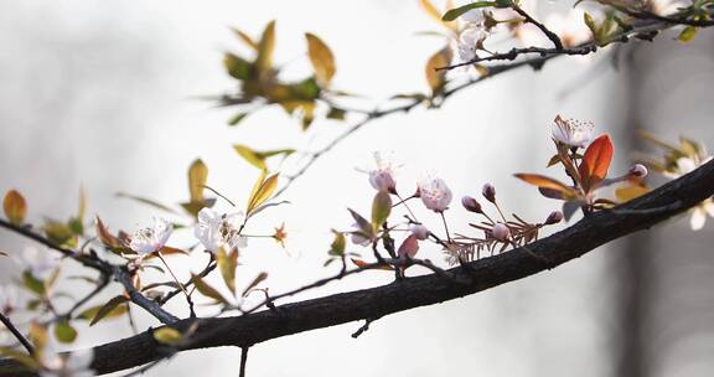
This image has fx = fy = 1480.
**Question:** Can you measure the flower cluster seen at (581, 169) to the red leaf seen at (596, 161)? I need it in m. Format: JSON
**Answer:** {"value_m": 0.007}

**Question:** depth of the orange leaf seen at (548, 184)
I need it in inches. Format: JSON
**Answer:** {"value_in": 22.8}

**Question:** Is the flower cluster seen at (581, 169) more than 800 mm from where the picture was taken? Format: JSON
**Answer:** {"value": false}

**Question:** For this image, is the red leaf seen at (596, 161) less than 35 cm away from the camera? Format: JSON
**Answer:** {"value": false}

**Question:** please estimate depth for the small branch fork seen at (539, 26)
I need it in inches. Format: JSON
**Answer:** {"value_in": 24.0}

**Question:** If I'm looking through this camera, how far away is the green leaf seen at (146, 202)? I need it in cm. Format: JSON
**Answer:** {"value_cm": 61.1}

